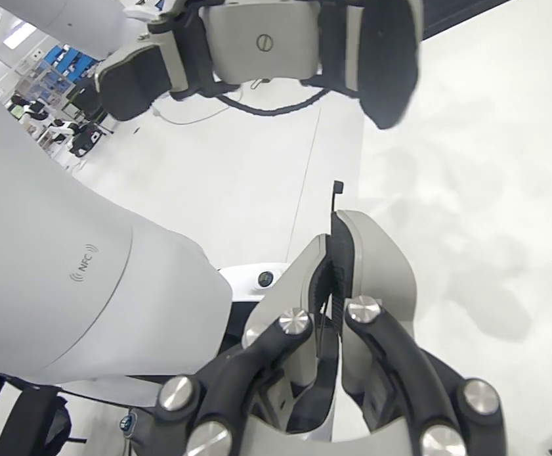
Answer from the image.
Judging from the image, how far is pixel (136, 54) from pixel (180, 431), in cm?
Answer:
about 14.6 centimetres
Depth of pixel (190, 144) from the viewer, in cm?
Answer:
about 275.7 centimetres
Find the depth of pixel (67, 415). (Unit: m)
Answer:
about 1.528 metres
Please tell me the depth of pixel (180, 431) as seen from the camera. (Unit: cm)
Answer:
about 6.5 centimetres
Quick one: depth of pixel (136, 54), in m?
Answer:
about 0.142 metres
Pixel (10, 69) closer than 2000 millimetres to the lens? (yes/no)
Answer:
no
